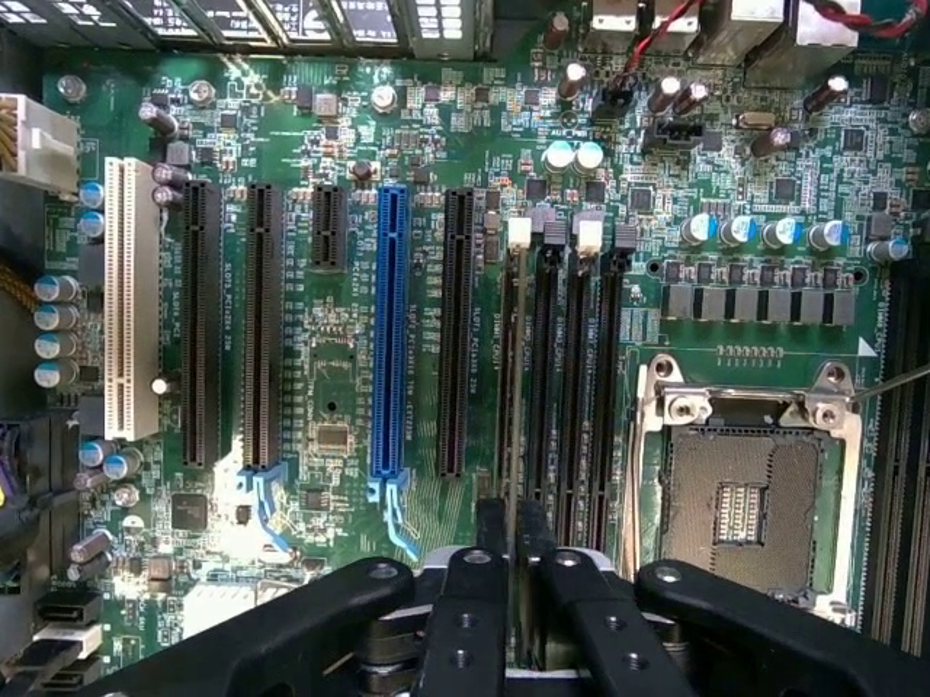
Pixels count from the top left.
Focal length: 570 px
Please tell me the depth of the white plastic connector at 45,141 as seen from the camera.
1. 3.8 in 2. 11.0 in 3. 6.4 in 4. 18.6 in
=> 3.
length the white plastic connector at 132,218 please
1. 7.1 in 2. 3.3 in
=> 2.
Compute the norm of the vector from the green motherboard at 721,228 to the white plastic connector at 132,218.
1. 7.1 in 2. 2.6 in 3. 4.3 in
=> 1.
